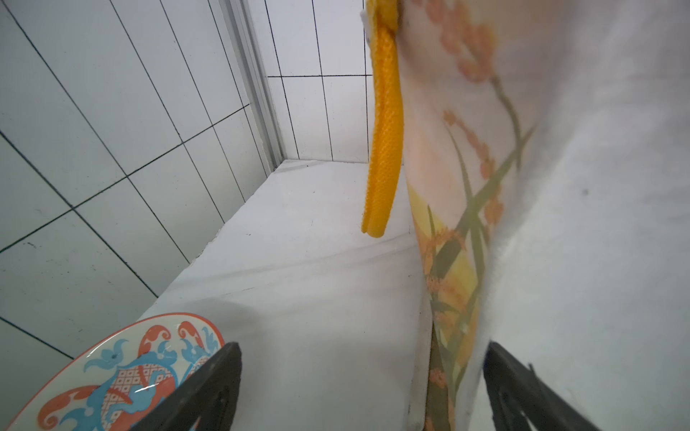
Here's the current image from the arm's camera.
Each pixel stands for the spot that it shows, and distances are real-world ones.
spatial distance the spot at (345,251) to the spot at (194,382): 215 mm
est. distance the spot at (381,68) to the spot at (255,94): 402 mm
the spot at (194,382) distance from lens: 71 mm
real distance the spot at (214,76) to the spot at (147,250): 246 mm
the spot at (373,408) z distance from camera: 172 mm
further back: the spot at (214,76) or the spot at (147,250): the spot at (214,76)
